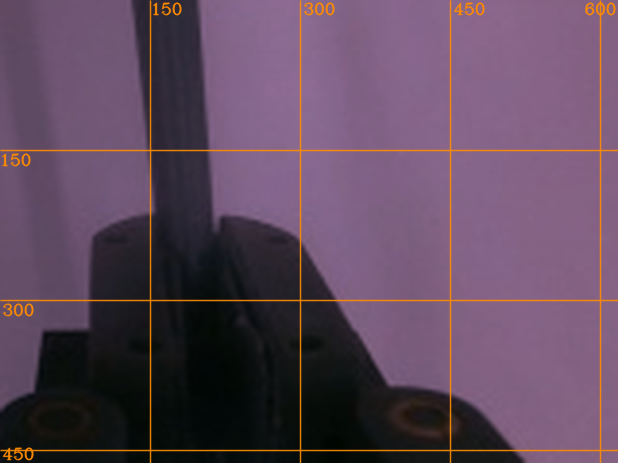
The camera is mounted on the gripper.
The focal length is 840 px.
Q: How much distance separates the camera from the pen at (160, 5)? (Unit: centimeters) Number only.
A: 8.2
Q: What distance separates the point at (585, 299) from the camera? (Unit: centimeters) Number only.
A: 17.7
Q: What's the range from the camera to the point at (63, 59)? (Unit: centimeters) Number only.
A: 16.4
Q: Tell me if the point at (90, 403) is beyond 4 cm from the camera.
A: yes
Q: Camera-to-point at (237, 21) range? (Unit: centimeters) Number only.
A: 17.4
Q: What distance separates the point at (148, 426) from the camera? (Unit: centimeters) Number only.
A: 7.3
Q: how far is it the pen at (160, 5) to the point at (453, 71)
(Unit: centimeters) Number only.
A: 11.0
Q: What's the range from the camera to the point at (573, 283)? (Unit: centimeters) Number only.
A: 17.7
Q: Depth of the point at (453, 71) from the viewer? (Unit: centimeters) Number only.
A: 18.2
